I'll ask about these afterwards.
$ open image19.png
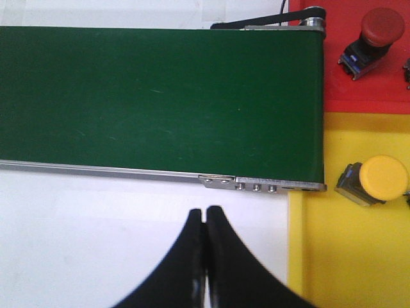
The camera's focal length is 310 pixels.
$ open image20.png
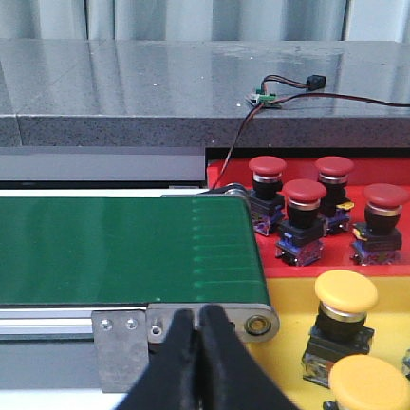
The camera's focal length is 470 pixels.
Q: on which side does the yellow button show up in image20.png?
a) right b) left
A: a)
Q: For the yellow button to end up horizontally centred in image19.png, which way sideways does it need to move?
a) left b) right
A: a)
